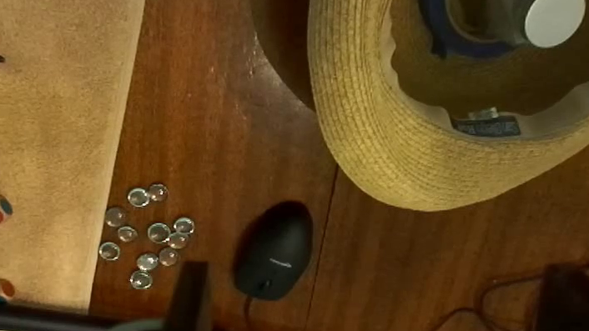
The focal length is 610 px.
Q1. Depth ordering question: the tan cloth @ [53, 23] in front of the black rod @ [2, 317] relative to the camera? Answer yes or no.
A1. Yes

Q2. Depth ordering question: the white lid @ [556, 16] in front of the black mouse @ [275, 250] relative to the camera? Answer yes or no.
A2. Yes

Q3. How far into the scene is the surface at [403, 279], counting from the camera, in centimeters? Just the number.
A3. 64.0

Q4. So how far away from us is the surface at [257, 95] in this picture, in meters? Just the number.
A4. 0.534

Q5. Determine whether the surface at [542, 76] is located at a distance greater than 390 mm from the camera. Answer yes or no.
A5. Yes

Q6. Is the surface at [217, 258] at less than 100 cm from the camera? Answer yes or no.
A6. Yes

